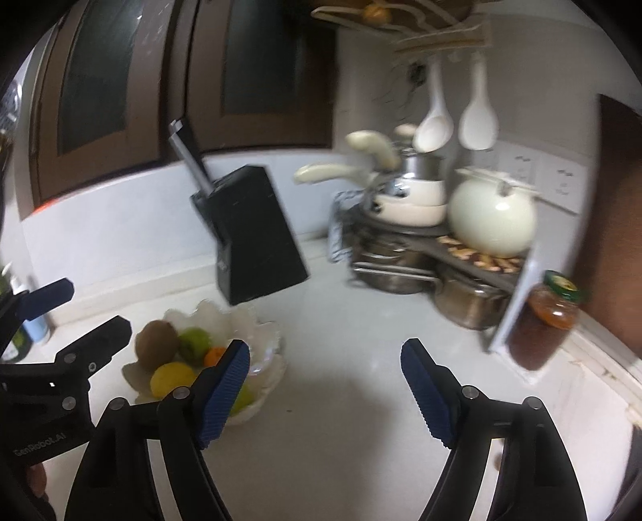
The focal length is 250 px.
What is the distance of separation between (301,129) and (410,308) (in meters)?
0.46

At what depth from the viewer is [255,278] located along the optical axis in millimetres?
423

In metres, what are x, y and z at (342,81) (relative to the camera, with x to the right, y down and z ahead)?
(0.044, -0.467, 0.462)

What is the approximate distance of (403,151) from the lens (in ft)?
1.22

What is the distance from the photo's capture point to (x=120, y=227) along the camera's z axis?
1.114ft

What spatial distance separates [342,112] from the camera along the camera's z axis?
1.646 ft

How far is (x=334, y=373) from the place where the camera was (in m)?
0.30

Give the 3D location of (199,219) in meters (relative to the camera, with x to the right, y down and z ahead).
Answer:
(-0.240, -0.106, 0.423)

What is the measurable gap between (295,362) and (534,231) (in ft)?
1.39

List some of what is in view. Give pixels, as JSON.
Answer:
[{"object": "jar", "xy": [547, 321]}]

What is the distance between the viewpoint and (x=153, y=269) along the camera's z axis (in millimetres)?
408

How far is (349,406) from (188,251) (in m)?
0.40

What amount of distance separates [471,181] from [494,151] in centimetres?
16.1

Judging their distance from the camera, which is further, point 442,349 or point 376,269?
point 376,269

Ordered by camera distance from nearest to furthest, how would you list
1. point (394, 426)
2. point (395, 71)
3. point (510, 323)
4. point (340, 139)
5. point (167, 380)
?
1. point (167, 380)
2. point (394, 426)
3. point (510, 323)
4. point (395, 71)
5. point (340, 139)

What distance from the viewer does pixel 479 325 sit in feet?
1.20

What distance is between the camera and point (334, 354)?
1.093ft

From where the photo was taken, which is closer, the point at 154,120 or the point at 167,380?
the point at 167,380
